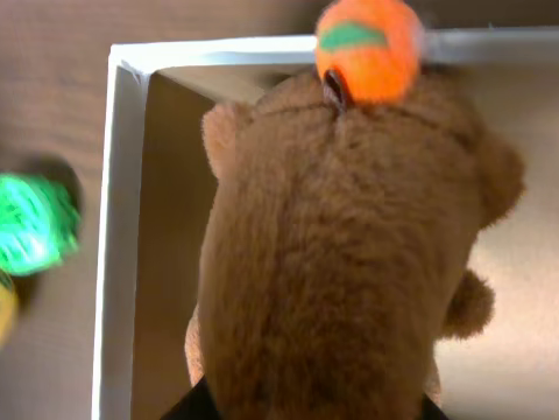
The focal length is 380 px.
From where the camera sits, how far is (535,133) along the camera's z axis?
159mm

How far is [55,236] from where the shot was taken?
0.211 m

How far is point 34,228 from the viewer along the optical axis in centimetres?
20.8

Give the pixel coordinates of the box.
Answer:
(124, 233)

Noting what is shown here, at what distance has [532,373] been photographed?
0.163m

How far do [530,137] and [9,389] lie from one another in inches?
13.23

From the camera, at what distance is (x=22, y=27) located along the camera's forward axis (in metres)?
0.240

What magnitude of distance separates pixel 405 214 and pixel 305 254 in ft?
0.077

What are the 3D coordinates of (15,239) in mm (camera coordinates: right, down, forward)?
(-139, 16, 208)

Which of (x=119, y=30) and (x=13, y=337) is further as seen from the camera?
(x=13, y=337)

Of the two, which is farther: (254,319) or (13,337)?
(13,337)

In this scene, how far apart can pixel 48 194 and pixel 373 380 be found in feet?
0.697

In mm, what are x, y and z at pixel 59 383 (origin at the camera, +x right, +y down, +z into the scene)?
(-136, 108, 243)

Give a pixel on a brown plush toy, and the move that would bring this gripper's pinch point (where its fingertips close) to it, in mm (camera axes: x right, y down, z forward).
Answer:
[338, 252], offset (5, -26, -19)

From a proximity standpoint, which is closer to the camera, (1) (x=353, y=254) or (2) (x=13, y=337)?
(1) (x=353, y=254)

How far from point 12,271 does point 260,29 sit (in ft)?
0.611

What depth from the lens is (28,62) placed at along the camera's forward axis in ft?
0.788

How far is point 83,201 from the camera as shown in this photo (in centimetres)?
23.2

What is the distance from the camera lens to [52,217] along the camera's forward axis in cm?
21.1
